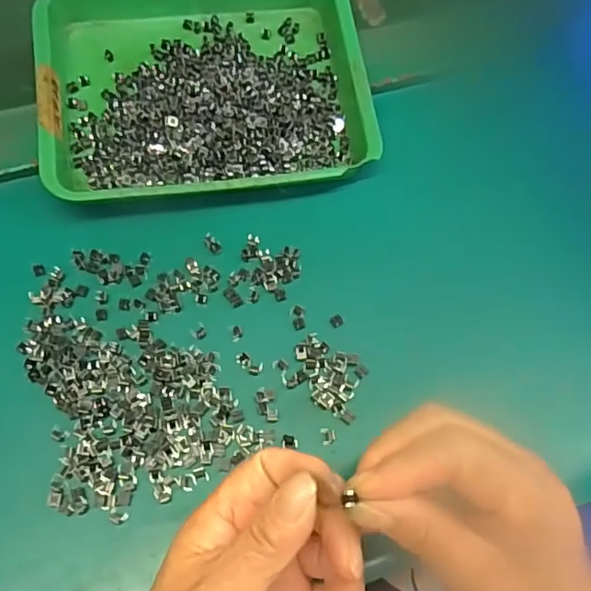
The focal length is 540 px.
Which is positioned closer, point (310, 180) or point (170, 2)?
point (310, 180)

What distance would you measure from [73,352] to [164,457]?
3.22 inches

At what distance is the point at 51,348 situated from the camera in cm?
30.2

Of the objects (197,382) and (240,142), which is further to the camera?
(240,142)

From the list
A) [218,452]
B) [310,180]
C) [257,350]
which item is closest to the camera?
[218,452]

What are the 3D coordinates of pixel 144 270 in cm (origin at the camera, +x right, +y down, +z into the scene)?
(-9.4, -1.5, 33.3)

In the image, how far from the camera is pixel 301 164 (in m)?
0.372

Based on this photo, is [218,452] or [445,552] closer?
[445,552]

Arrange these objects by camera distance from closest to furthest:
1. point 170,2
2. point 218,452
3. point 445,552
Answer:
point 445,552 < point 218,452 < point 170,2

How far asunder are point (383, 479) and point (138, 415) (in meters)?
0.149

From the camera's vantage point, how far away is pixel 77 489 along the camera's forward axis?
269 millimetres

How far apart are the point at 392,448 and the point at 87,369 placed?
0.179m

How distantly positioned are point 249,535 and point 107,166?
0.258 metres

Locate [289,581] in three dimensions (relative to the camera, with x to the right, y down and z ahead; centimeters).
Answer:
(-0.2, 12.6, 22.8)

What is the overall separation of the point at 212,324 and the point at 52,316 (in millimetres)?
94

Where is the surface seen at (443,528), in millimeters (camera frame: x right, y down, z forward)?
(55, 87, 198)

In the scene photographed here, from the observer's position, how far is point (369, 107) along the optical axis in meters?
0.375

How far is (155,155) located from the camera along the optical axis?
35.6cm

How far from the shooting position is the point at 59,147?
347mm

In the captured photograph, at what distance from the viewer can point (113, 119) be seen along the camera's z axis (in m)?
0.367

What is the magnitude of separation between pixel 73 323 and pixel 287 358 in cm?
12.7

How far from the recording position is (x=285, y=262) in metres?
0.339

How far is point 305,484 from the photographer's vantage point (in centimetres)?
20.1
